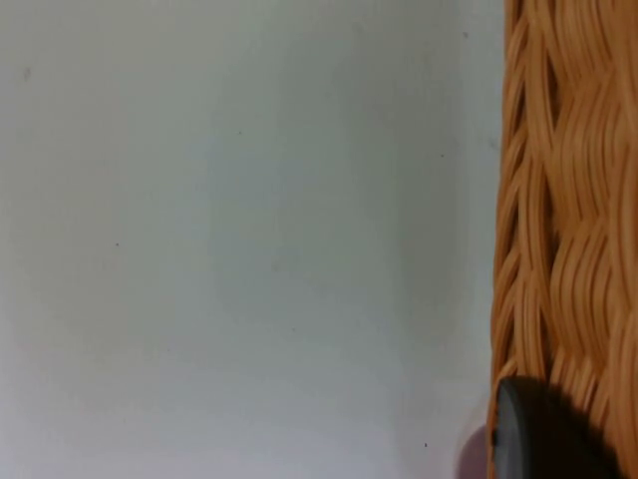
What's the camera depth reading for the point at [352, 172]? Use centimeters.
Roughly 30.5 cm.
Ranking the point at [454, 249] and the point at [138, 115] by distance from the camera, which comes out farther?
The point at [454, 249] is deeper.
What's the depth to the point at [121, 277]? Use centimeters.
25.6 cm from the camera.
